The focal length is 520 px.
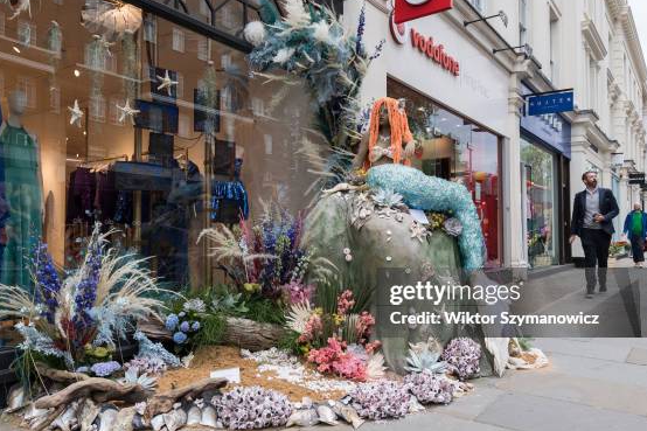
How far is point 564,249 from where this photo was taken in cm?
1688

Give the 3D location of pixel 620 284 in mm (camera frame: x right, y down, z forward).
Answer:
(5280, 1227, 9363)

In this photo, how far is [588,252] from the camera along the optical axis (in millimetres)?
8750

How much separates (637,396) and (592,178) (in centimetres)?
580

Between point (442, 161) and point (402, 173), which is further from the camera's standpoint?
point (442, 161)

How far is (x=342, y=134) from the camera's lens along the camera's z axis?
593cm

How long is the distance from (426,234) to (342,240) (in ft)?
2.34

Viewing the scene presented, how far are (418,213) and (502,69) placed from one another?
8.27m

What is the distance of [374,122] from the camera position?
4.79 metres

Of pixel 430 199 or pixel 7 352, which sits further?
pixel 430 199

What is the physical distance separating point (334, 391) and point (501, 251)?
8921mm

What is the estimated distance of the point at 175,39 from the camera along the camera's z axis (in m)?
5.25

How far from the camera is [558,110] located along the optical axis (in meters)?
12.2

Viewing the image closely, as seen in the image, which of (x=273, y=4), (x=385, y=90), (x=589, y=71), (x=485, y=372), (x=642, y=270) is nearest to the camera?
(x=485, y=372)

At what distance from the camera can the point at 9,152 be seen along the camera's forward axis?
4008 millimetres

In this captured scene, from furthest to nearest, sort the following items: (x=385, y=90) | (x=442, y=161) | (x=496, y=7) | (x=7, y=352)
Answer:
(x=496, y=7) > (x=442, y=161) > (x=385, y=90) > (x=7, y=352)

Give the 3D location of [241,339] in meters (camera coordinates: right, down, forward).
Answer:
(-0.69, 1.03, 4.31)

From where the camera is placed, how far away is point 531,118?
1344 cm

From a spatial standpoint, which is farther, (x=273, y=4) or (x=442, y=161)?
(x=442, y=161)

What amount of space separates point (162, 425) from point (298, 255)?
2025 millimetres

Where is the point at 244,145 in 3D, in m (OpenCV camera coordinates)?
(-0.93, -0.82, 6.12)

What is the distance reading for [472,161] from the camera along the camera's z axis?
10383 millimetres

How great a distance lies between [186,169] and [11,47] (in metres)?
1.94
